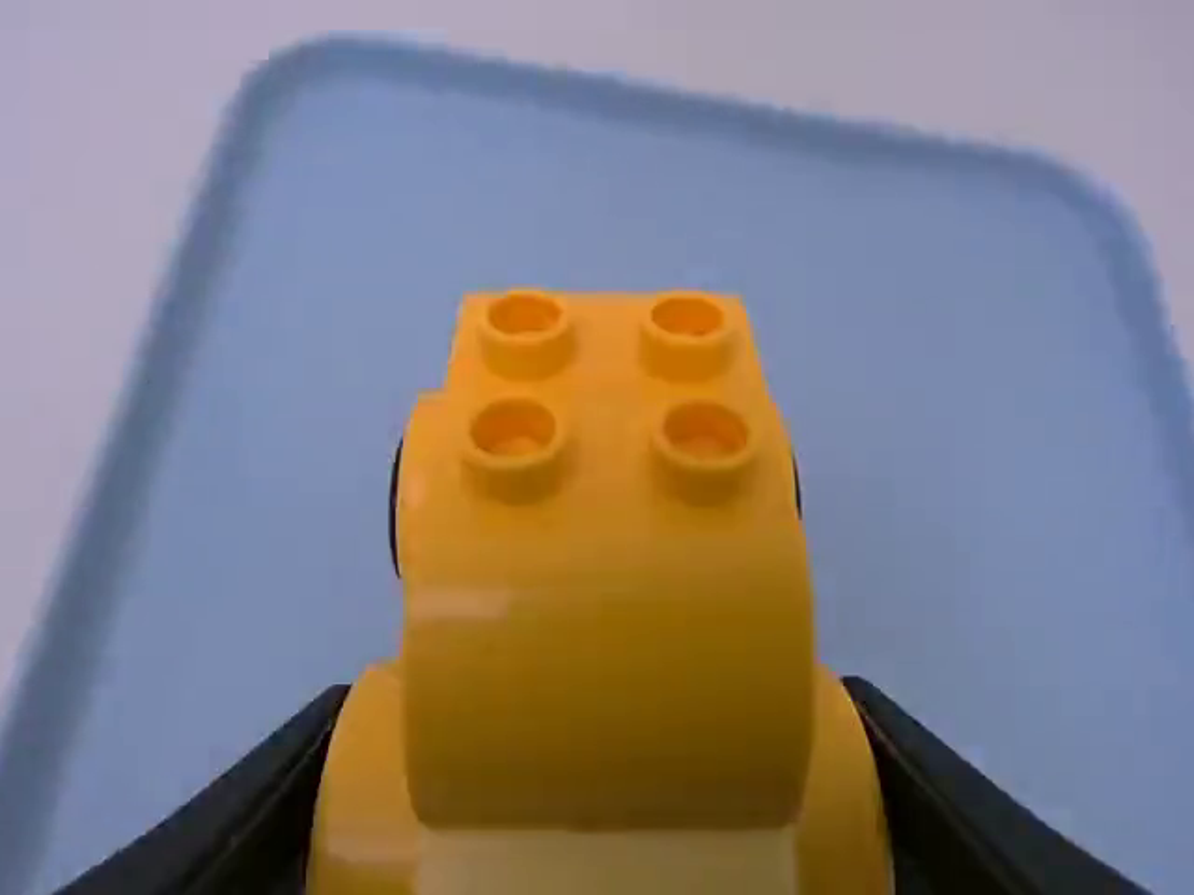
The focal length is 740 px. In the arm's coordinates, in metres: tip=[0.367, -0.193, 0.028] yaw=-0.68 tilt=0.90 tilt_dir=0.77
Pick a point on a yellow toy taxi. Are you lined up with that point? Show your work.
Yellow toy taxi: at (607, 690)
Where the gripper would land if lowered straight down: (604, 724)
Offset right in the picture ~ -0.005 m
Offset up in the picture ~ 0.000 m
Picture right, in the arm's axes = (cos(yaw), sin(yaw)) = (cos(-0.68), sin(-0.68)) = (0.778, -0.629)
Picture up, in the arm's axes = (-sin(yaw), cos(yaw)) = (0.629, 0.778)
Move = offset right * picture right + offset up * picture up = -0.005 * (0.778, -0.629) + 0.000 * (0.629, 0.778) = (-0.004, 0.003) m
New position = tip + move = (0.367, -0.193) + (-0.004, 0.003) = (0.363, -0.190) m
Distance to move = sqrt((-0.004)**2 + 0.003**2) = 0.005 m
Lined up (within 0.02 m)? 0.005 < 0.02, so yes
